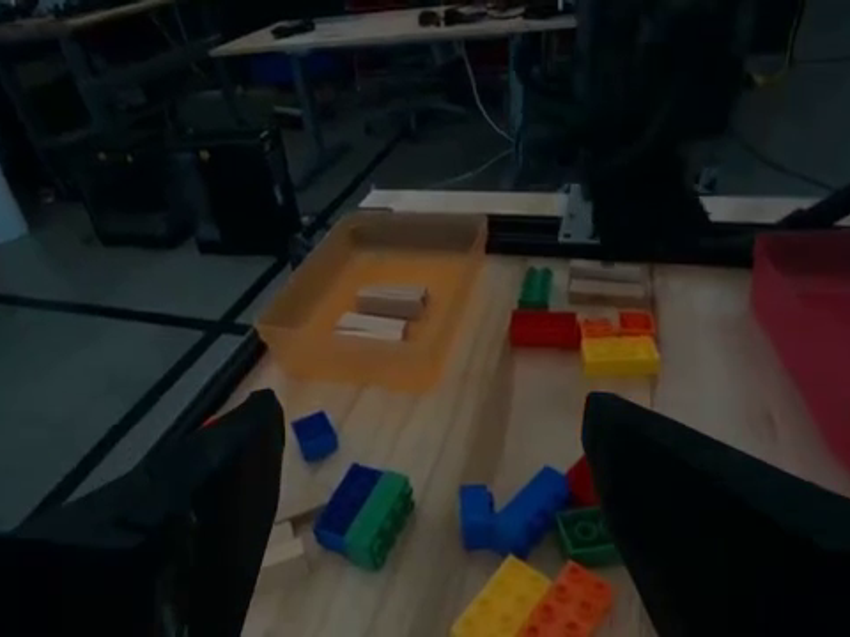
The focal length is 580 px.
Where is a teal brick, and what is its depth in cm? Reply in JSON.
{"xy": [381, 519], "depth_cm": 39.8}
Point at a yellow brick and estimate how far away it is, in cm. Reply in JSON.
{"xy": [622, 354], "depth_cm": 51.7}
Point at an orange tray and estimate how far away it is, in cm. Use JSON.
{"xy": [385, 248], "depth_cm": 75.8}
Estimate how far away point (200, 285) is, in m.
2.488
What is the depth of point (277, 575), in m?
0.396
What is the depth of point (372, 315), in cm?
63.5
